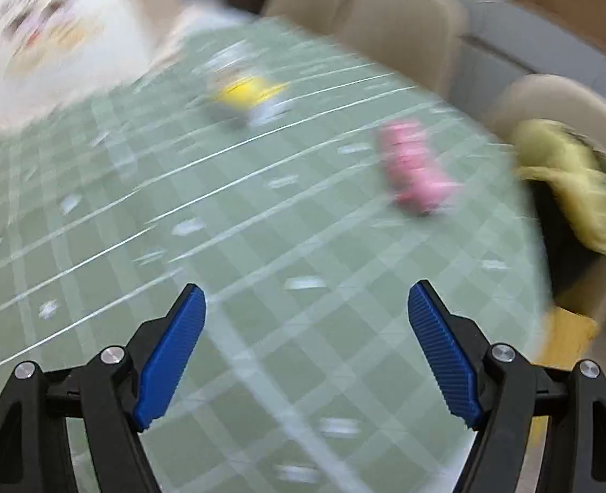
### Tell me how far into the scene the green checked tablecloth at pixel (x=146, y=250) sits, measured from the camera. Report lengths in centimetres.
25 cm

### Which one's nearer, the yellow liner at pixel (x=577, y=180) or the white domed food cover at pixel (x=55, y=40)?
the yellow liner

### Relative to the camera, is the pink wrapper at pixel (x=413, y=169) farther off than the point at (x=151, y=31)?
no

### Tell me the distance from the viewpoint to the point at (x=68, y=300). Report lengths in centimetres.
21 cm

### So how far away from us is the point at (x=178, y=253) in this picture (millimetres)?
249 mm

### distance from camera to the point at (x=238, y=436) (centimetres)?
18 cm

